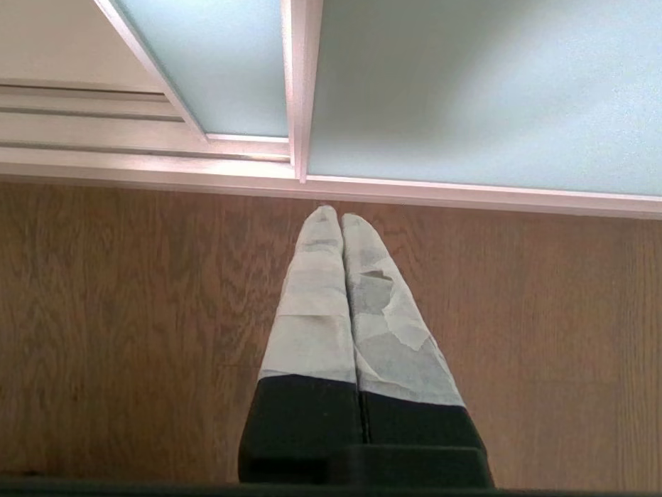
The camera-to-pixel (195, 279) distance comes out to 57.6 cm.
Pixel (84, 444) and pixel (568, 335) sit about 65.1 cm from each other.
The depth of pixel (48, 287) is 55.7 cm.
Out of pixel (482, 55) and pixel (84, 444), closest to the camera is pixel (482, 55).
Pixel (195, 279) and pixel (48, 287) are 19.3 cm apart.
